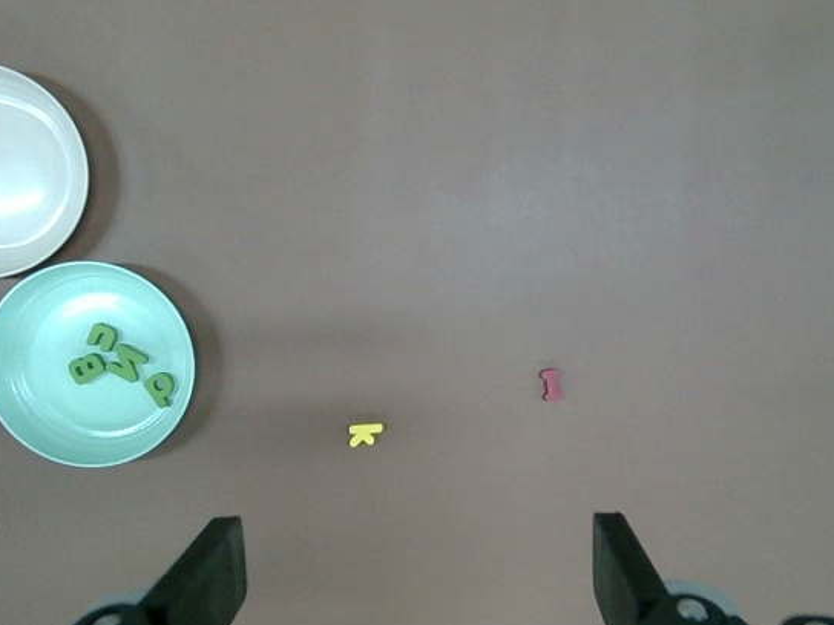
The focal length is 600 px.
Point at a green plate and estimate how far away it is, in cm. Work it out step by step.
Position in the image: (89, 362)
Opposite edges: (13, 290), (162, 438)
Size in pixels = √((162 - 13)² + (438 - 290)²) = 210 px
Actual size ≈ 19.7 cm
Depth = focal length × actual size / size in pixels = 600 × 19.7 / 210 = 56.3 cm
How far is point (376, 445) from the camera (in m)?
0.606
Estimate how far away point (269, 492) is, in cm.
60.5
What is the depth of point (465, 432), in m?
0.609
